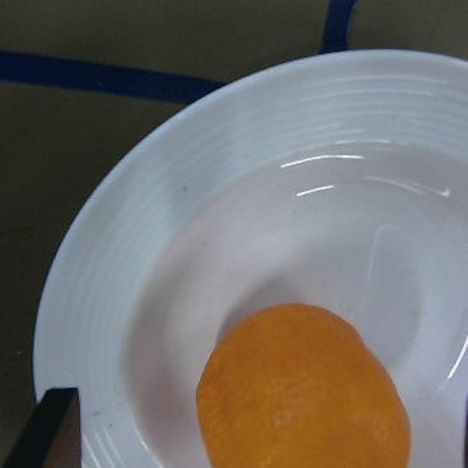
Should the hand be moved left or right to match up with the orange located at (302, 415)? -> Right for the orange located at (302, 415).
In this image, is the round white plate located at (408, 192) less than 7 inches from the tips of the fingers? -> yep
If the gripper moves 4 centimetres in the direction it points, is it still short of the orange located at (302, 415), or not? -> nope
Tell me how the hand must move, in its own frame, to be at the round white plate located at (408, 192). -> It's 2.1 inches to the right, 1.9 inches up and 2.4 inches forward.
